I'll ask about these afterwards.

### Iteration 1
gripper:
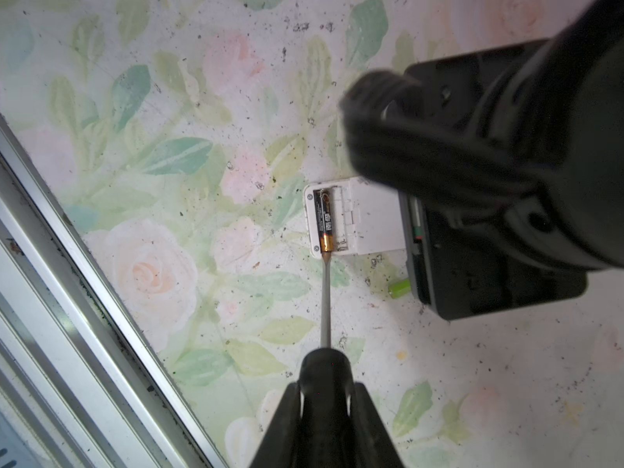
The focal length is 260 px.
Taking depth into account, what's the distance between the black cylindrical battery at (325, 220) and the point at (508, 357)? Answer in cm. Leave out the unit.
20.0

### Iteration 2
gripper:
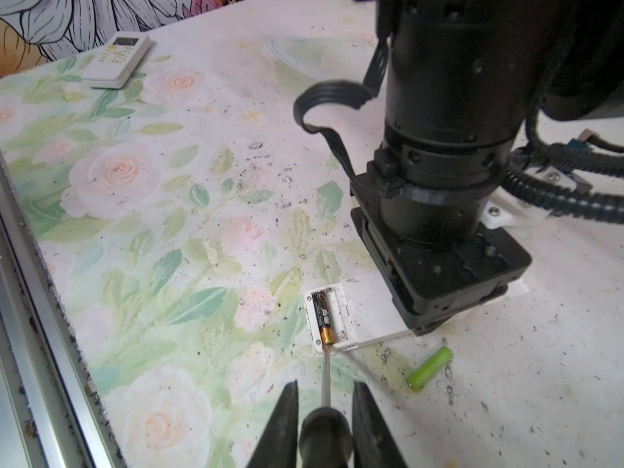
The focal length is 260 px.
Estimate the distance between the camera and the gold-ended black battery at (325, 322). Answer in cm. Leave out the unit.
21.1
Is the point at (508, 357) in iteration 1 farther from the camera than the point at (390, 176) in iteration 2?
yes
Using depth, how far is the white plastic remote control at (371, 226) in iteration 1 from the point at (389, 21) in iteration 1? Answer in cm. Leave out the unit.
14.9
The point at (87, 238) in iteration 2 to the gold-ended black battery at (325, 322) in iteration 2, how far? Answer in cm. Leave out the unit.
25.8
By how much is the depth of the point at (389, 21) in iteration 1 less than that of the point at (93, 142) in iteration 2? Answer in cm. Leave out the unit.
15.0
